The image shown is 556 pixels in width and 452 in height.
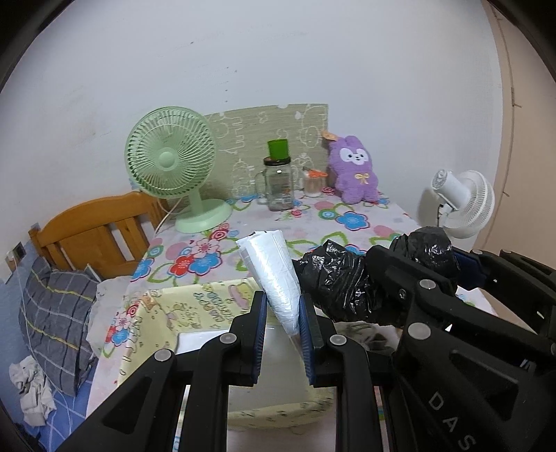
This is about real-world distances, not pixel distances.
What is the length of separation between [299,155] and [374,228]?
13.24 inches

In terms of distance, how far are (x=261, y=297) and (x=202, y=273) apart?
1.058ft

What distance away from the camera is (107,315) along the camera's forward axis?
0.391 m

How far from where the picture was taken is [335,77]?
49.4cm

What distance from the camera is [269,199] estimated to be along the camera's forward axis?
56.3cm

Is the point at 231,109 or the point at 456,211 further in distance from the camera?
the point at 456,211

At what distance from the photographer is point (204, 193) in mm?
665

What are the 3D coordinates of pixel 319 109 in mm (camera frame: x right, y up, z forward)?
(119, 408, 556)

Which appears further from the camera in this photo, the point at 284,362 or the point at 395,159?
the point at 395,159

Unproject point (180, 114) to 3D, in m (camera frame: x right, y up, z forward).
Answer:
(-0.201, 0.259, 0.341)

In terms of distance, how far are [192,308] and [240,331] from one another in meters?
0.189

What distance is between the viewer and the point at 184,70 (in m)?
0.424

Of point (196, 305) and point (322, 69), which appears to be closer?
point (196, 305)

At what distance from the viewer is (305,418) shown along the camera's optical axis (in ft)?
0.474

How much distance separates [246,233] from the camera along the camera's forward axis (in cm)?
50.2

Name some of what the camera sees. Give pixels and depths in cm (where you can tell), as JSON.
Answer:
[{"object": "wooden bedhead", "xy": [93, 229]}, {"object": "rolled white plastic bag", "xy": [273, 274], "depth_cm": 11.8}, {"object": "green desk fan", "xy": [172, 163], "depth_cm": 38.0}, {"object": "yellow cartoon-print fabric box", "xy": [187, 306], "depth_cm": 24.1}, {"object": "small jar", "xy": [312, 183], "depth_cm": 60.5}, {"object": "purple plush rabbit", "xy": [354, 170], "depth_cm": 55.6}]

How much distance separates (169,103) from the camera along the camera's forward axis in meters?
0.475

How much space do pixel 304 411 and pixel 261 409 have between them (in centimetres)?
3.2
